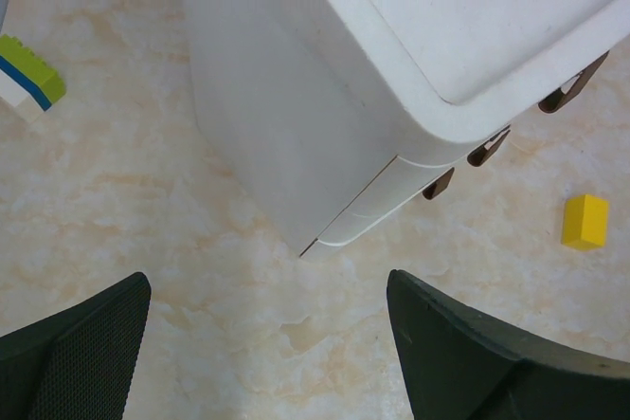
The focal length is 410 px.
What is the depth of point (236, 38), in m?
0.225
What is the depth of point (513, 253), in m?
0.411
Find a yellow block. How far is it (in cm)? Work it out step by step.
Pixel: (586, 208)
Opposite edges: (583, 250), (588, 195)
Size in the image = sqrt((588 - 583)^2 + (250 - 195)^2) = 55 px
True size: about 5.6 cm
Distance from the camera = focal length * true size / size in the image = 410 * 5.6 / 55 = 41.7 cm
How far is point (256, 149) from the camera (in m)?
0.305
